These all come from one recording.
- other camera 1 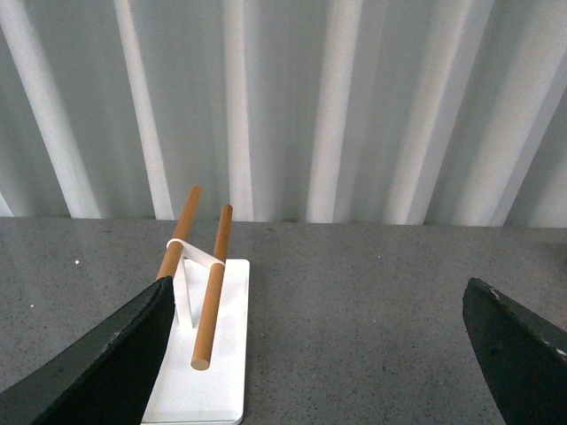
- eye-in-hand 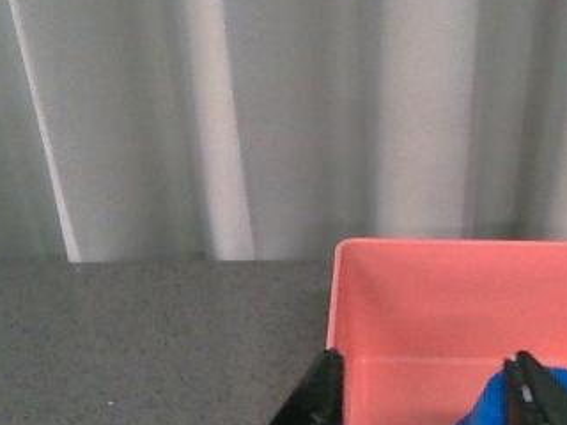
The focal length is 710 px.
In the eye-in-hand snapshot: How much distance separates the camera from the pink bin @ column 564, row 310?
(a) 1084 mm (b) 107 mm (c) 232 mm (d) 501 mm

(d)

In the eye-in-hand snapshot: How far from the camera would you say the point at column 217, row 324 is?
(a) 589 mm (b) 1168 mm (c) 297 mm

(a)

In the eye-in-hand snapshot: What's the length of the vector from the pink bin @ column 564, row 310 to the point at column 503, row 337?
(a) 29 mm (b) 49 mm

(b)

